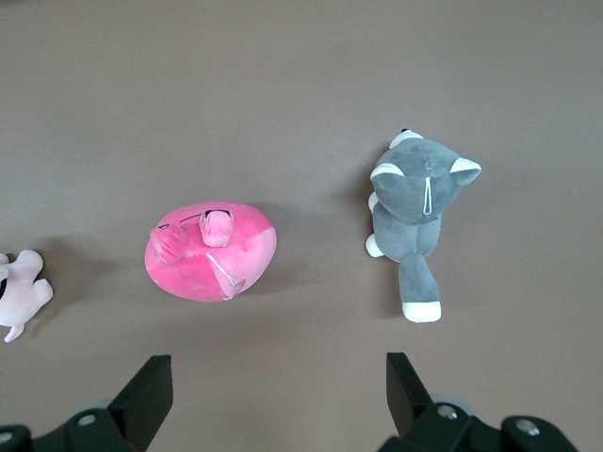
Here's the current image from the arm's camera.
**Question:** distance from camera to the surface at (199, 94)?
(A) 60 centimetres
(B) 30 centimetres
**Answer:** A

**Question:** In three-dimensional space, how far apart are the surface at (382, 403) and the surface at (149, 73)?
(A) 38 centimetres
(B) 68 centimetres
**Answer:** B

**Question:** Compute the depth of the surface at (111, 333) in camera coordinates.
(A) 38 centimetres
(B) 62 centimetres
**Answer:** B

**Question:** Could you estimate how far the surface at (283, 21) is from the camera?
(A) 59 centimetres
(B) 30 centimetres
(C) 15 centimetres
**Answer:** A

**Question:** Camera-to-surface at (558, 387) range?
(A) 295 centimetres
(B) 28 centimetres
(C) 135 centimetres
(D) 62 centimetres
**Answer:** D

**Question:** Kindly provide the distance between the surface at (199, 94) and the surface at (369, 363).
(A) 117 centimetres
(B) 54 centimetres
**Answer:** B

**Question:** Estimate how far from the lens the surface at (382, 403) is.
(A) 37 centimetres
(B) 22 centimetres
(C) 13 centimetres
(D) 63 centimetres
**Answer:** D

